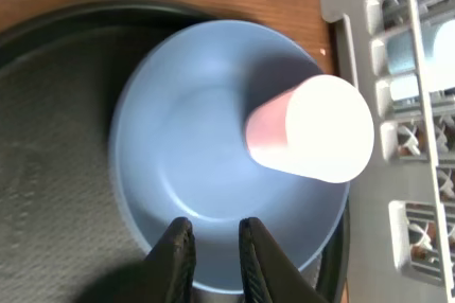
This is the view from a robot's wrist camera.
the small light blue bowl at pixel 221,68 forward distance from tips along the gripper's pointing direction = 21.5 centimetres
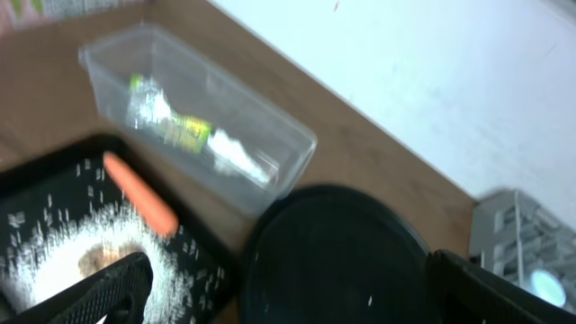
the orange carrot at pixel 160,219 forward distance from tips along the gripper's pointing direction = 21.7 centimetres
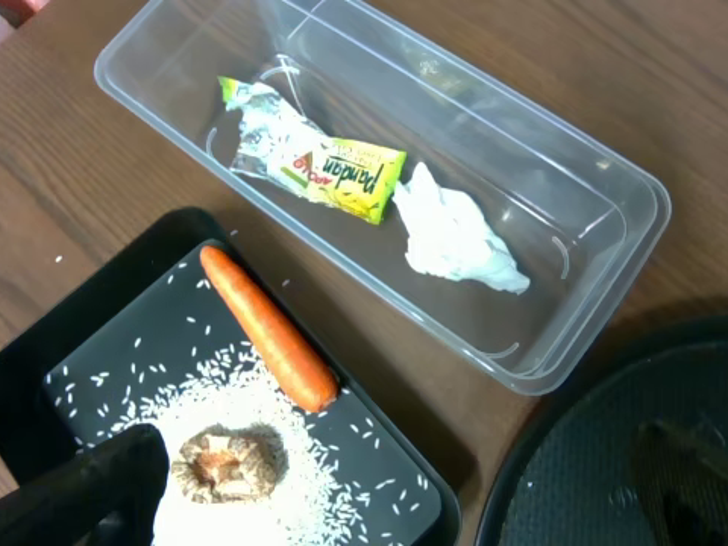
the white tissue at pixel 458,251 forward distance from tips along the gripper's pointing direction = 22.1 centimetres
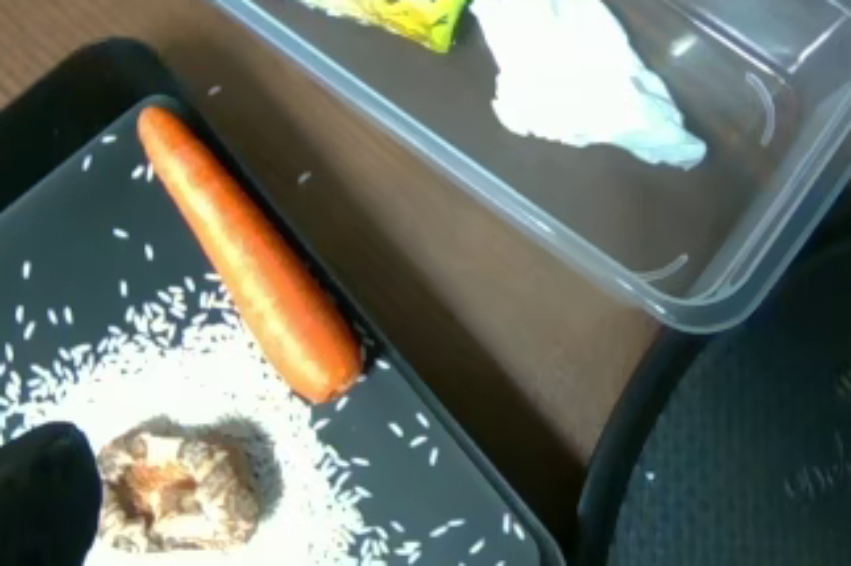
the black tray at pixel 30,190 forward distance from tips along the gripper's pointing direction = 23.5 centimetres
